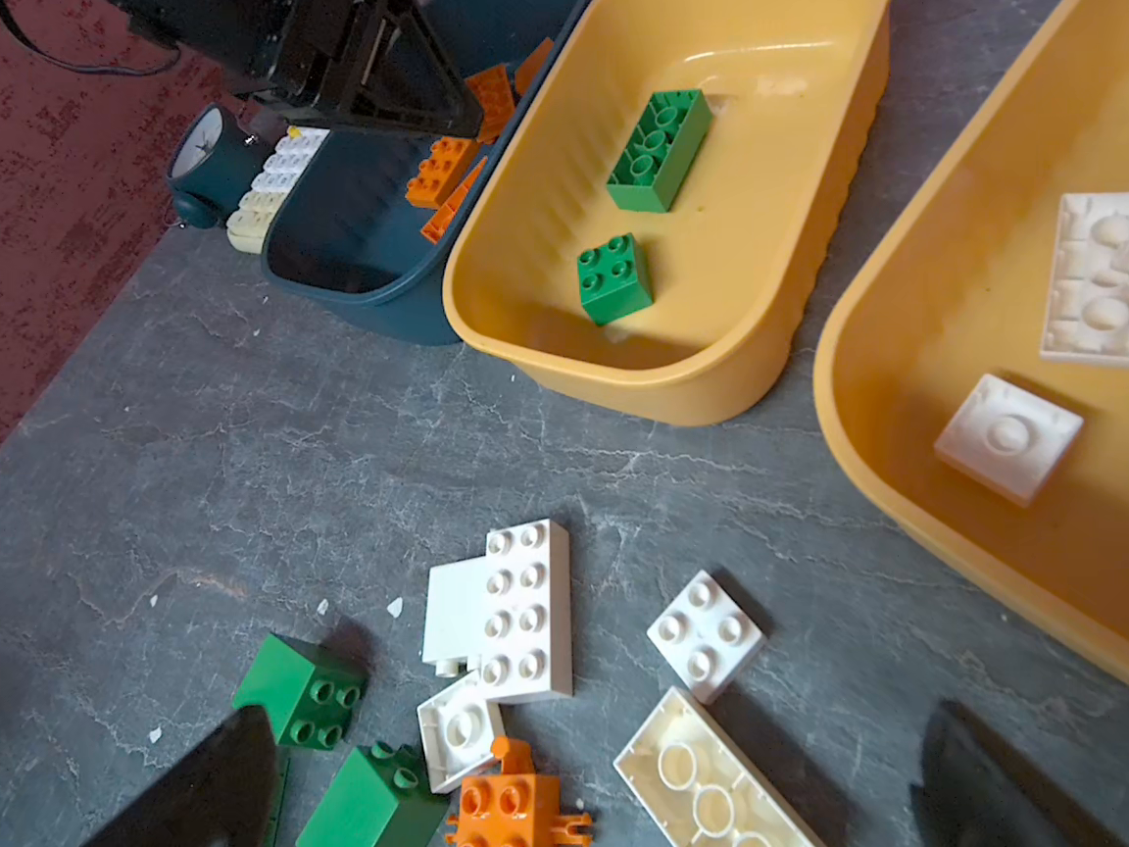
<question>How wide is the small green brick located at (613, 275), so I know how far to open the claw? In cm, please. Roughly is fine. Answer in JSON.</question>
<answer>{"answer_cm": 3}</answer>
